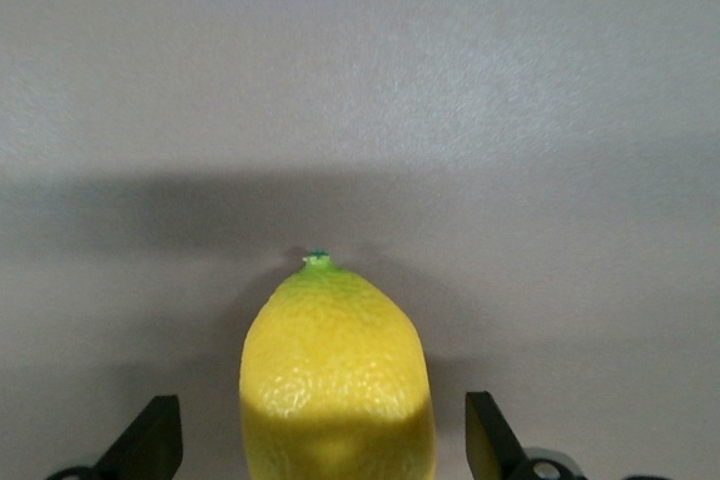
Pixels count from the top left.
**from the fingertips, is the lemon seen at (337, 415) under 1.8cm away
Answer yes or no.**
No

